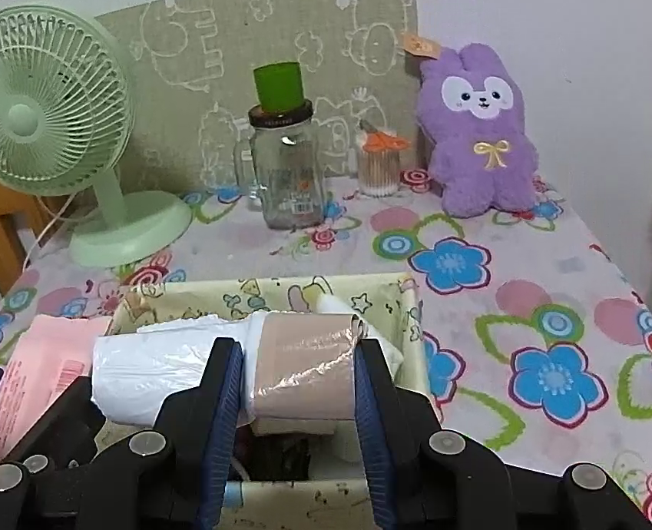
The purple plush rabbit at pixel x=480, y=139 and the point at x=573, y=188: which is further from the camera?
the point at x=573, y=188

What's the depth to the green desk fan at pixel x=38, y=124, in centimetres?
approximately 38.2 cm

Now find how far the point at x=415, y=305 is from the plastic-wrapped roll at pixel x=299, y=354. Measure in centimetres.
approximately 16.8 cm

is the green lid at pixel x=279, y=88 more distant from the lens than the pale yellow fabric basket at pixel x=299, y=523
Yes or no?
yes

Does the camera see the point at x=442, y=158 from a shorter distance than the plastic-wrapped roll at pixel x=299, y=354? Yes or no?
no

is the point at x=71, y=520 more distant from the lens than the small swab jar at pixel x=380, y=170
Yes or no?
no

